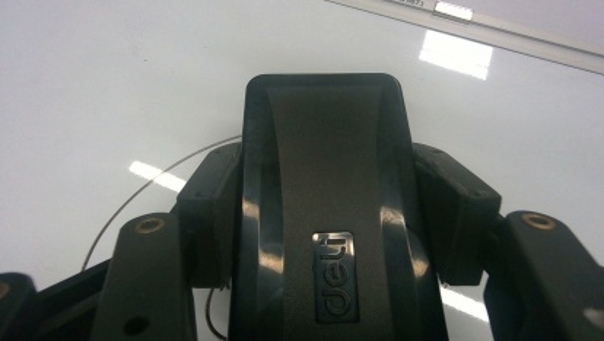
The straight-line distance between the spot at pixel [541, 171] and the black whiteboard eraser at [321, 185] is 9.8cm.
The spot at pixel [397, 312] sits 6.8cm from the camera.
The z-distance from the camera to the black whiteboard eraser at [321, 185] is 8.1cm.
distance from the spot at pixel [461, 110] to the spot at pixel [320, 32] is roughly 7.4cm
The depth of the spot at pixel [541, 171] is 12.3cm.
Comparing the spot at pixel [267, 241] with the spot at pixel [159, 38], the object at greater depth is the spot at pixel [159, 38].
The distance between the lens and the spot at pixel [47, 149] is 11.9cm.
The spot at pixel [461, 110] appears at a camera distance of 13.4cm.
